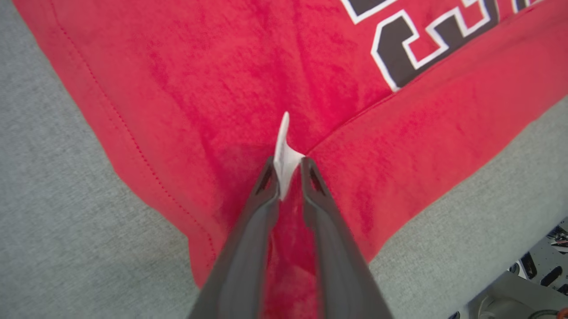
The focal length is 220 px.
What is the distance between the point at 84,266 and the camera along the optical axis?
9.8 cm

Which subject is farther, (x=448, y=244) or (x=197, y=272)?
(x=448, y=244)

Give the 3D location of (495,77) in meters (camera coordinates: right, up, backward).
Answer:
(0.113, 0.040, -0.109)

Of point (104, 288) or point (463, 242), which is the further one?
point (463, 242)

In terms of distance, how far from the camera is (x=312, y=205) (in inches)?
2.89

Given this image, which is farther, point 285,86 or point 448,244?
point 448,244

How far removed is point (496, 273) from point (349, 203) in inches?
5.32

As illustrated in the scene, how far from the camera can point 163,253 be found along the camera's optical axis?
4.01 inches

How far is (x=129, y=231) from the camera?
10.0cm

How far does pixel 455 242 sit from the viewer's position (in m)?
0.12

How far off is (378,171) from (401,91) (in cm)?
4.1

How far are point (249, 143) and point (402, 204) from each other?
0.08m

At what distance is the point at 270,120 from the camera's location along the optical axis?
0.331 feet

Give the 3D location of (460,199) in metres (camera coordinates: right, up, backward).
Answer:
(0.102, -0.028, -0.121)

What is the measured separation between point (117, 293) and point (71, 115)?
0.09 meters

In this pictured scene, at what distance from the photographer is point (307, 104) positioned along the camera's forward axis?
0.10m

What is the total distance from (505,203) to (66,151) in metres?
0.24

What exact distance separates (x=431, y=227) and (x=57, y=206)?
0.631 ft

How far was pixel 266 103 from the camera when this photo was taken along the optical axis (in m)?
0.10

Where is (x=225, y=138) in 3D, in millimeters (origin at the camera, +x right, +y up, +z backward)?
(-26, 6, -99)

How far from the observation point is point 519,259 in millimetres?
145
